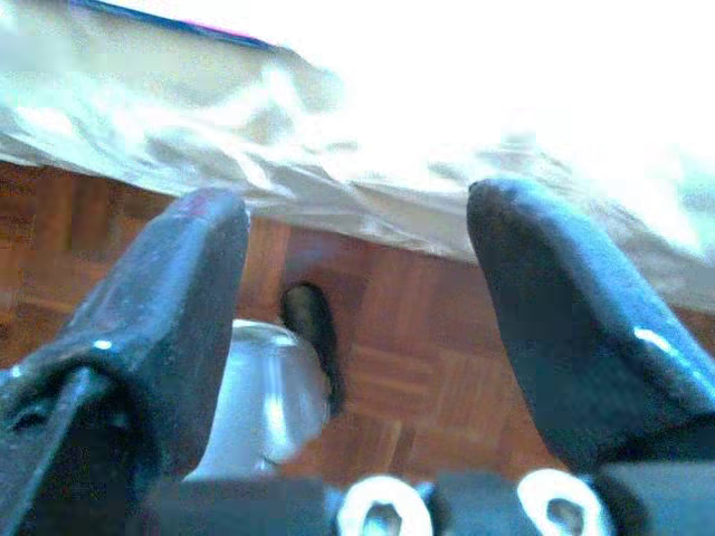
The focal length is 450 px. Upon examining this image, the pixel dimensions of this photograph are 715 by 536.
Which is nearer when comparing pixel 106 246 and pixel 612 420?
pixel 612 420

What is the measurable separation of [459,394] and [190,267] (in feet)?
2.197

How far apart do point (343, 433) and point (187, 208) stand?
0.677 metres

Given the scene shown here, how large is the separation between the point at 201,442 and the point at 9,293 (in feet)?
2.727

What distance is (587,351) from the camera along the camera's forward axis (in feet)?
0.205

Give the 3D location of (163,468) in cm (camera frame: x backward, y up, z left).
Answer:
(-6.3, -2.9, 2.7)

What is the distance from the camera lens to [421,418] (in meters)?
0.685

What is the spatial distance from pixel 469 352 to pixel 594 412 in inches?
24.93

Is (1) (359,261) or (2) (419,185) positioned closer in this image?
(2) (419,185)

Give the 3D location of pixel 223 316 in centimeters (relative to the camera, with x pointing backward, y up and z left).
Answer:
(-8.2, -1.0, 2.4)

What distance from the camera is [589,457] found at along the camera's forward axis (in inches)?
2.56

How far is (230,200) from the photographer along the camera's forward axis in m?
0.086

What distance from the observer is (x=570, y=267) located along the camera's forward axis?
0.064 metres

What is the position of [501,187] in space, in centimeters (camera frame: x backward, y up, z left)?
(-8.7, 1.4, -2.8)

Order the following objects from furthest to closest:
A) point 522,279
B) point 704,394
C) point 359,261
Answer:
point 359,261 → point 522,279 → point 704,394

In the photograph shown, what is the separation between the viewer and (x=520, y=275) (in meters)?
0.079

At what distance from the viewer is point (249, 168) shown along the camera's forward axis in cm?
27.9

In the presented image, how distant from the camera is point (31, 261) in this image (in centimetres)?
70.3

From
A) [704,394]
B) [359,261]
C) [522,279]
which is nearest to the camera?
[704,394]

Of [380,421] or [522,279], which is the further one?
[380,421]

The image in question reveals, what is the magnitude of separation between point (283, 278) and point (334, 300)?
85mm

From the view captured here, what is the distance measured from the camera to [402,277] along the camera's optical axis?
668 mm
